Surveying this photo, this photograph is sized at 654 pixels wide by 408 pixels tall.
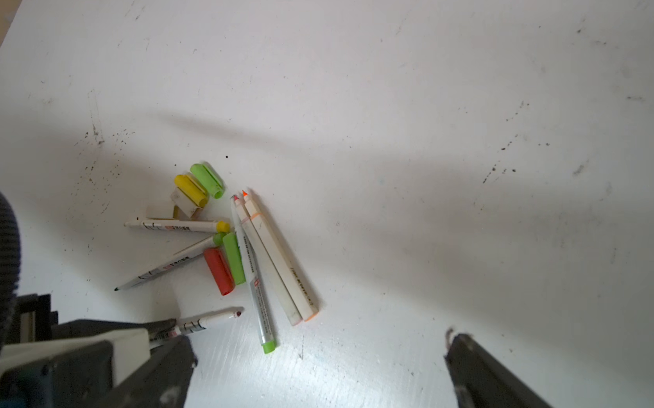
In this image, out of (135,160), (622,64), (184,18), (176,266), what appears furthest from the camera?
(184,18)

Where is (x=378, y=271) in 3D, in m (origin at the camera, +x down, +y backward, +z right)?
(0.048, -0.203, 0.040)

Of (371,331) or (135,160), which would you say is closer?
(371,331)

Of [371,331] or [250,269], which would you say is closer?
[371,331]

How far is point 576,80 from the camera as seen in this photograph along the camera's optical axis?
0.622 feet

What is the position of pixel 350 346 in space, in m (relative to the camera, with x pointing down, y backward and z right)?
(0.100, -0.199, 0.018)

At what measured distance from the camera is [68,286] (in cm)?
29.1

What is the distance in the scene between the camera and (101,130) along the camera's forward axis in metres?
0.325

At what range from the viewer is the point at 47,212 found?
0.324m

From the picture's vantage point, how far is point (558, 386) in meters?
0.163

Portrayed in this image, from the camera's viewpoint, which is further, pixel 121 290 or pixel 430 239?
pixel 121 290

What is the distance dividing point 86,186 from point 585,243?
1.580 feet

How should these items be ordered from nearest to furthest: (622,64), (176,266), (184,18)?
(622,64) < (176,266) < (184,18)

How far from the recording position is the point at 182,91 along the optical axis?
11.72 inches

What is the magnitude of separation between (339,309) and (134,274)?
0.218 metres

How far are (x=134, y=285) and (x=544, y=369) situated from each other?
34.4 centimetres

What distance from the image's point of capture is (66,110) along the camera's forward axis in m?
0.352

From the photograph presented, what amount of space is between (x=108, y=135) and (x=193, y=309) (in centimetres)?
23.8

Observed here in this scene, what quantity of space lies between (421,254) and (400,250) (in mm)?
15

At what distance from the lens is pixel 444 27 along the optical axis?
0.226 m

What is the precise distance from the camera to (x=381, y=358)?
192 millimetres

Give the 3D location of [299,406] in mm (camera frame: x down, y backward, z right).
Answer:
(144, -201, -21)

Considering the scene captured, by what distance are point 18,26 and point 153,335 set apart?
1.879 ft
